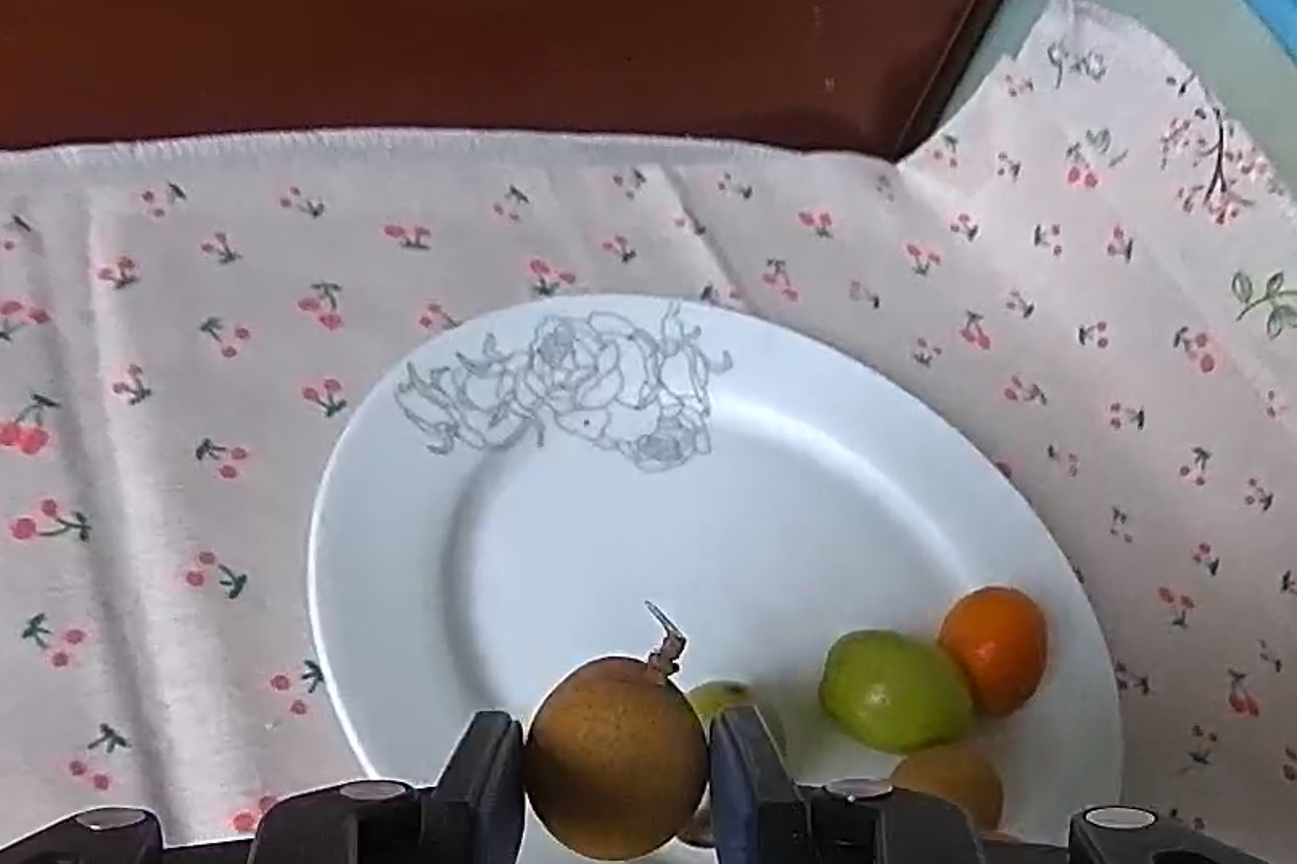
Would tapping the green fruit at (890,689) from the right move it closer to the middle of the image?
yes
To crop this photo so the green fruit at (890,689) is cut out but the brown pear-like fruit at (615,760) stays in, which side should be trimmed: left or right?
right
